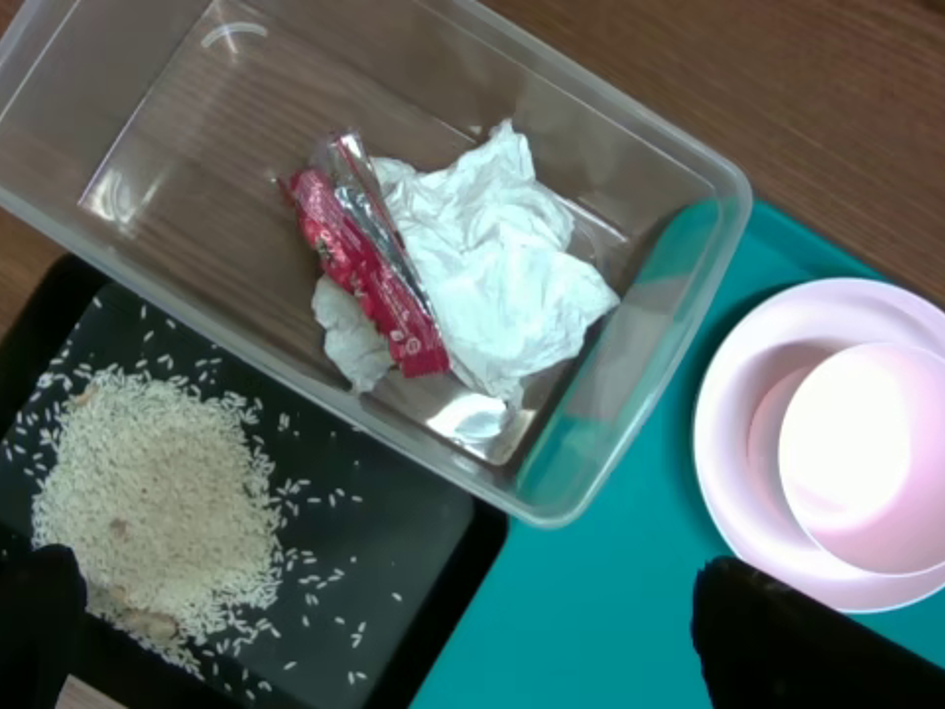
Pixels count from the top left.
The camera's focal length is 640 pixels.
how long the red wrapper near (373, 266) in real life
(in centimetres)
12.4cm
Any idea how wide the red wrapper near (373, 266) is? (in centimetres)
4.1cm
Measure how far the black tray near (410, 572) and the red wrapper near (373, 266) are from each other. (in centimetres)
17.2cm
